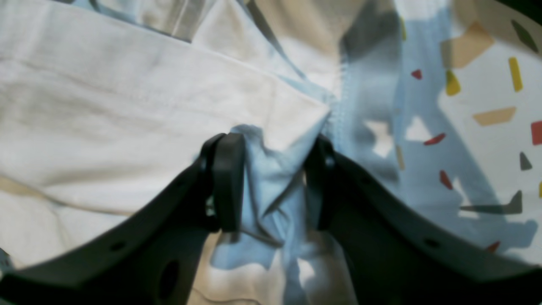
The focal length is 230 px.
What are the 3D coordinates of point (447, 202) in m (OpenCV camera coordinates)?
(0.074, 0.021, 0.097)

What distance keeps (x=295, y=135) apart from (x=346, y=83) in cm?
3.2

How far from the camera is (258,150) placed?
0.107m

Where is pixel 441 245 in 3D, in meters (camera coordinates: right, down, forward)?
(0.039, 0.021, 0.053)

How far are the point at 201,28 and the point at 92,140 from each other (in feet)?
0.283

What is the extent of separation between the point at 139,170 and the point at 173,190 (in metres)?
0.063

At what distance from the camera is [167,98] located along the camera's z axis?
4.75 inches

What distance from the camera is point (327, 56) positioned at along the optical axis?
0.343 ft

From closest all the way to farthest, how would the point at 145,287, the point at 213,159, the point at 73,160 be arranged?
1. the point at 145,287
2. the point at 213,159
3. the point at 73,160

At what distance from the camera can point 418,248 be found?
5.2 cm

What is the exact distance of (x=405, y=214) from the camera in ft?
0.207

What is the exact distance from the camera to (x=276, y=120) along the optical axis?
0.348 ft

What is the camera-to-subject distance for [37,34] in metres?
0.124

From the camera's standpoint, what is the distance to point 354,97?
101mm

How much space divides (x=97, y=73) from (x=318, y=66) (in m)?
0.116

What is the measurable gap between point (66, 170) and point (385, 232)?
0.160m

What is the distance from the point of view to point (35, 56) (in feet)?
0.411

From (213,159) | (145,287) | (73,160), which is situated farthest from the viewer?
(73,160)

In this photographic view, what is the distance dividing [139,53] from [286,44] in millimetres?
77

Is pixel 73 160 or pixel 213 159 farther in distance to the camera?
pixel 73 160

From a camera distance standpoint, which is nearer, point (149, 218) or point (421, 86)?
point (149, 218)

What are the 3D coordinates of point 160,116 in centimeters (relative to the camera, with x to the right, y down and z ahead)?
(-5.8, -1.9, 12.1)

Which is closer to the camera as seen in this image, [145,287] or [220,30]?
[145,287]
